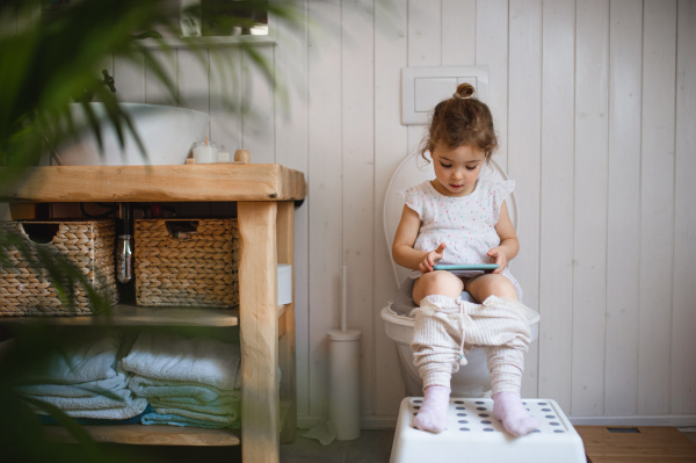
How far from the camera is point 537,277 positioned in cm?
175

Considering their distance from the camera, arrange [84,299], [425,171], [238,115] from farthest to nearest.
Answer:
[425,171]
[84,299]
[238,115]

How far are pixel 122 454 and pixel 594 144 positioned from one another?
5.75 ft

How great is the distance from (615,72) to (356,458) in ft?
4.43

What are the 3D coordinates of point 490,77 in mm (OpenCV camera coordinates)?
(427, -464, 1721)

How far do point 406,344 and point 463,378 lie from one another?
15 centimetres

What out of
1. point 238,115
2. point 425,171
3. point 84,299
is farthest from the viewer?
point 425,171

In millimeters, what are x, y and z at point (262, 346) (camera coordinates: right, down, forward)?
(-203, 273, 1362)

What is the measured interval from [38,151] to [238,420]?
4.24 ft

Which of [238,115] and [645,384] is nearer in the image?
[238,115]

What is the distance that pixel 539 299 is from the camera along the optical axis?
69.1 inches

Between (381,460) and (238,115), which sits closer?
(238,115)

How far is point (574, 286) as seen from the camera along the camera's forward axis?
5.72ft

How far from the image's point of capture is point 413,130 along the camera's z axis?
1.74m

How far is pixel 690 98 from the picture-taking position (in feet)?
5.55

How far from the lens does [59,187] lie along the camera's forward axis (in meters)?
1.28

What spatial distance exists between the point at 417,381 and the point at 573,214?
2.36ft

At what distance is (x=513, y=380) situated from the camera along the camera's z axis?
45.5 inches

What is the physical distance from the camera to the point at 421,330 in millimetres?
1195

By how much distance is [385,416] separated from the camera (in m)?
1.81

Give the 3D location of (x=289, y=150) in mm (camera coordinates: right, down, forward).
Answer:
(-183, -253, 1784)

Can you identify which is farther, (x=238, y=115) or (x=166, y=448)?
(x=166, y=448)

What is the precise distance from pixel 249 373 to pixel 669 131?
139 cm
